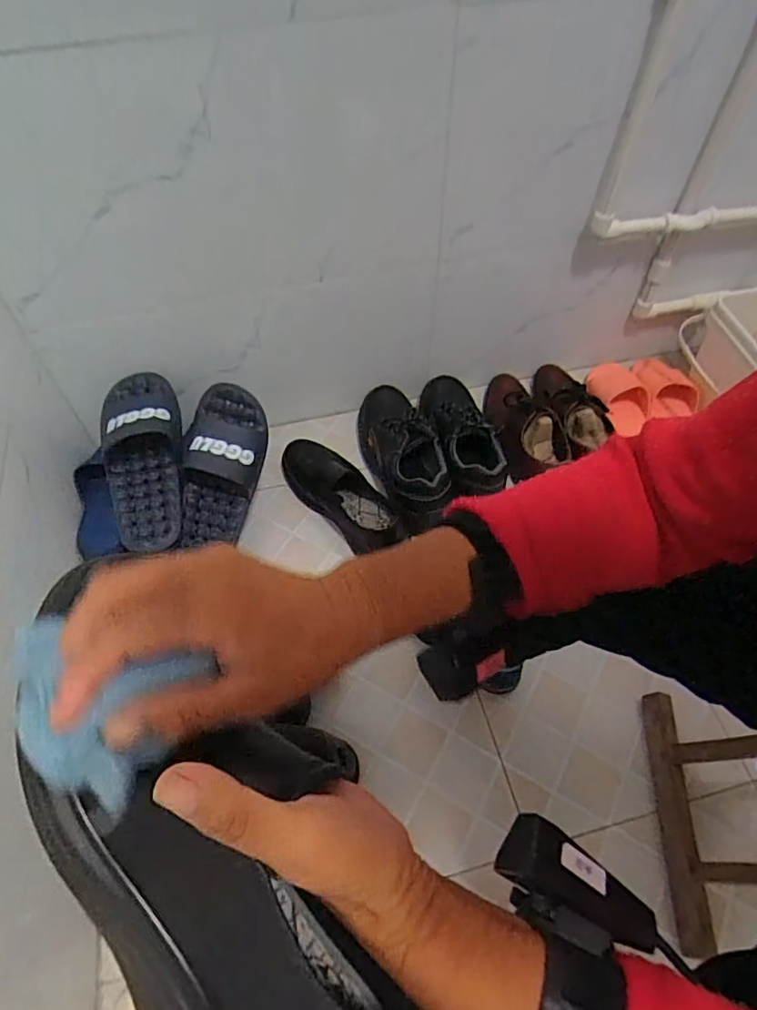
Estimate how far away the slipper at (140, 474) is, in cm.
78.7
